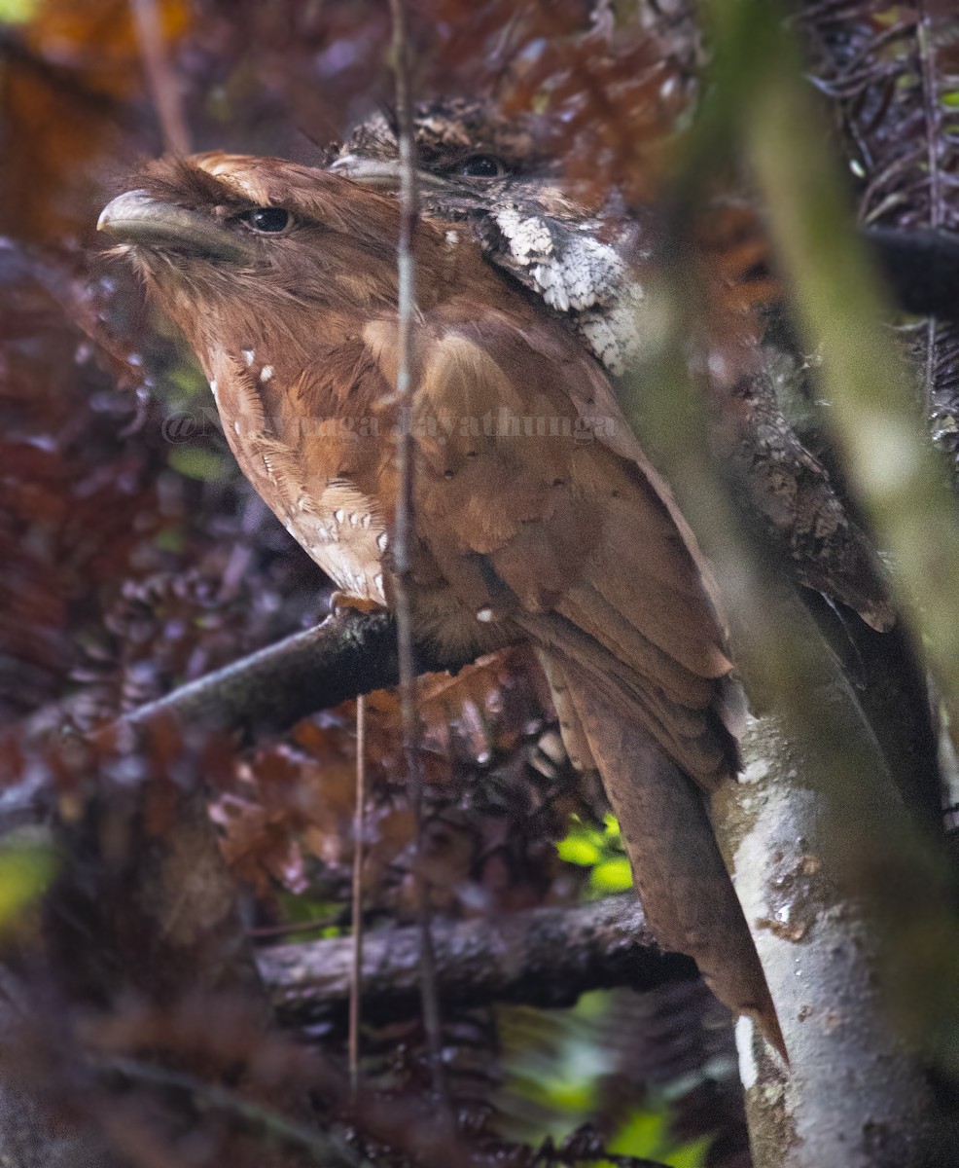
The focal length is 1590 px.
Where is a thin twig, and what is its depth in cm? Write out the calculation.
Position in the image: (356, 883)
Edges: (352, 1093), (363, 694)
Apparent size = √((363 − 352)² + (1093 − 694)²) = 399 px
Actual size ≈ 8.4 cm
Distance from the camera = focal length × actual size / apparent size = 1590 × 8.4 / 399 = 33.5 cm
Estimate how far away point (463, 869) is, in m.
0.337
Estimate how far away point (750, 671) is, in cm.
30.6
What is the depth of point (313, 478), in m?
0.329
